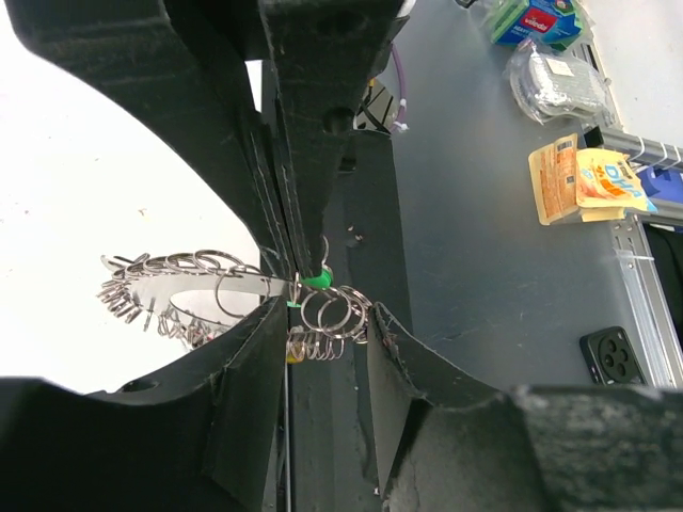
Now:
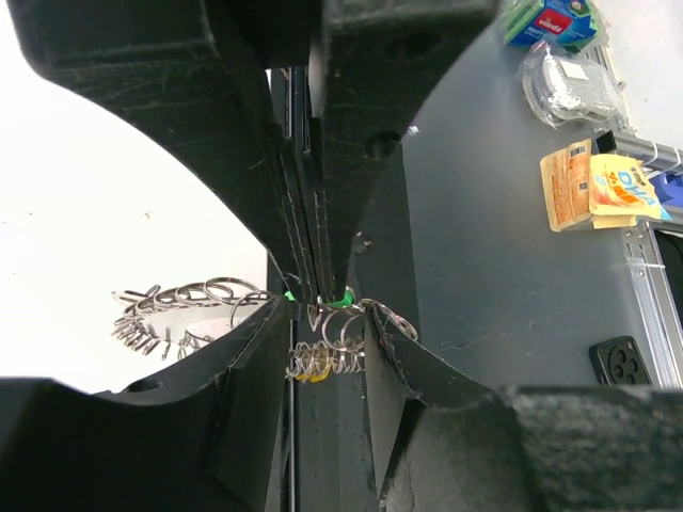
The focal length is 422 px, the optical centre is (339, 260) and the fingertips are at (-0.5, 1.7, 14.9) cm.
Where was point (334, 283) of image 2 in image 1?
[310, 258]
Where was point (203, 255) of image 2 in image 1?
[195, 241]
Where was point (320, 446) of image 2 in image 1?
[315, 436]
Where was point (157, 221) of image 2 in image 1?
[151, 217]
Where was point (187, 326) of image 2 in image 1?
[171, 296]
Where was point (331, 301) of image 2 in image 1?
[309, 276]
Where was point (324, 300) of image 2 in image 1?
[303, 275]
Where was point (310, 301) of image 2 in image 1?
[290, 277]
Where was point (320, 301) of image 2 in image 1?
[299, 277]
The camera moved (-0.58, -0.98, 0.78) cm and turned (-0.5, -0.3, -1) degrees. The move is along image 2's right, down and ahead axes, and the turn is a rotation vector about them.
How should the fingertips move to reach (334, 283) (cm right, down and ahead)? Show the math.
Match in image 1: (310, 258)
Lens distortion: small
With the camera's turn undone = (310, 258) rotated by (0.5, 0.3, 1) degrees = (312, 254)
Shift in y = 254 - 283 = -29 px
Pixels from centre = 254 - 260 = -6 px
Depth = (focal length × move down - pixels from centre × move ahead) / shift = (422 × (-0.98) - (-6) × 0.78) / (-29) = (-413.56 - (-4.68)) / (-29) = -408.88 / (-29) = 14.1 cm
Right of the camera = (x - centre x) × depth / focal length = (334 - 339) × 14.1 / 422 = -0.2 cm
Down from the camera = (y - centre y) × depth / focal length = (283 - 260) × 14.1 / 422 = 0.8 cm
Offset = (right, down, depth) - fingertips = (-0.2, 0.8, 14.1) - (-0.5, 1.7, 14.9) = (0.3, -0.9, -0.8) cm
Between the fingers? maybe
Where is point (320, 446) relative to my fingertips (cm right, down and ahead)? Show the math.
Match in image 1: (315, 436)
Lens distortion: small
With the camera's turn undone = (315, 436) rotated by (0.5, 0.3, 1) degrees = (314, 431)
Shift in y = 431 - 446 = -15 px
Pixels from centre = 431 - 260 = 171 px
Depth = (focal length × move down - pixels from centre × move ahead) / shift = (422 × (-0.98) - 171 × 0.78) / (-15) = (-413.56 - 133.38) / (-15) = -546.94 / (-15) = 36.5 cm
Right of the camera = (x - centre x) × depth / focal length = (320 - 339) × 36.5 / 422 = -1.6 cm
Down from the camera = (y - centre y) × depth / focal length = (446 - 260) × 36.5 / 422 = 16.1 cm
Offset = (right, down, depth) - fingertips = (-1.6, 16.1, 36.5) - (-0.5, 1.7, 14.9) = (-1.1, 14.4, 21.6) cm
Between the fingers? no
